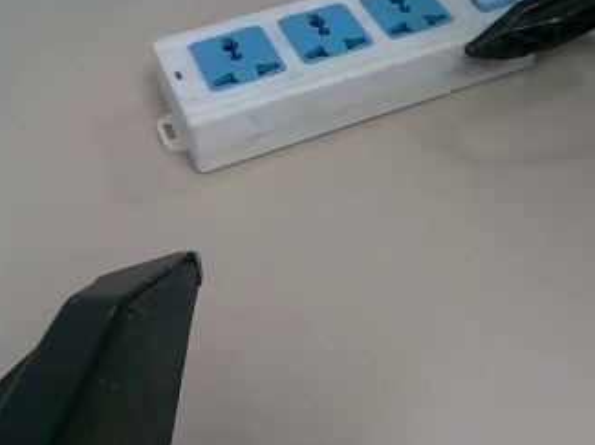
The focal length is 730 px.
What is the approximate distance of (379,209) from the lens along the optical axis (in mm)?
299

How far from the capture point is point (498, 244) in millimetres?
288

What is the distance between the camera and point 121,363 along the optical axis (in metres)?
0.075

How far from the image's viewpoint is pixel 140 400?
7.9 cm

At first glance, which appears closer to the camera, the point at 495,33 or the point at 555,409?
the point at 555,409

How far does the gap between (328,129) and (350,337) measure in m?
0.101

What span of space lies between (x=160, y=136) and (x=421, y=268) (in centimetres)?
13.0

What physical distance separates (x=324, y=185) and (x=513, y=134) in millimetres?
91

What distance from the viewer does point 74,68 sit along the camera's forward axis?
0.353 meters

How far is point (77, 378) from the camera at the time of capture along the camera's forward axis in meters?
0.068

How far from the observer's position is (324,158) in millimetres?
316

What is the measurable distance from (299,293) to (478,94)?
13.6cm

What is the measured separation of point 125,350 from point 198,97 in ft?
0.774

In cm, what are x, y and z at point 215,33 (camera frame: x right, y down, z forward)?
(-3.6, -8.4, 32.5)

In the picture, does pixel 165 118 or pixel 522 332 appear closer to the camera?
pixel 522 332

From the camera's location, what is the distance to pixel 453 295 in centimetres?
27.5

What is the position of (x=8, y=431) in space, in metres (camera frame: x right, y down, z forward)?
(-0.025, 0.018, 0.064)

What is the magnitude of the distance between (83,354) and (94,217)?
24.0 centimetres

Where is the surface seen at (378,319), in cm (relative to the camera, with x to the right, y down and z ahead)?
(3.0, 3.6, 26.9)

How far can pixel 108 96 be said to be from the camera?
13.44 inches

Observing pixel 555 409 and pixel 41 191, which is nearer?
pixel 555 409
